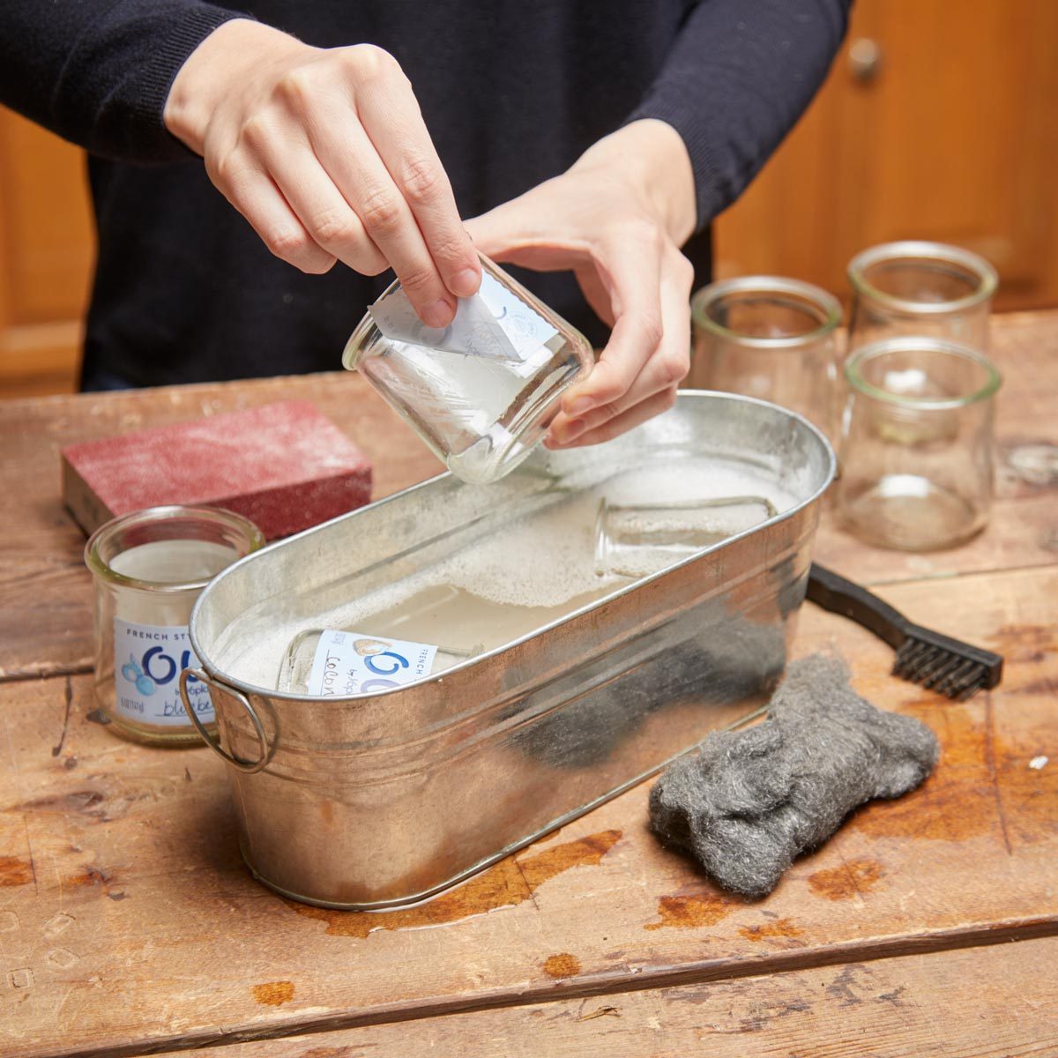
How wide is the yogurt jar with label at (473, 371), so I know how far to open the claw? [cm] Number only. 8.3
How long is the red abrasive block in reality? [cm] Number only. 14.1
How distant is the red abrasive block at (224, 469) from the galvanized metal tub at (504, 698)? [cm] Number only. 25.0
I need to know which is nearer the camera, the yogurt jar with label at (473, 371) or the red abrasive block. yogurt jar with label
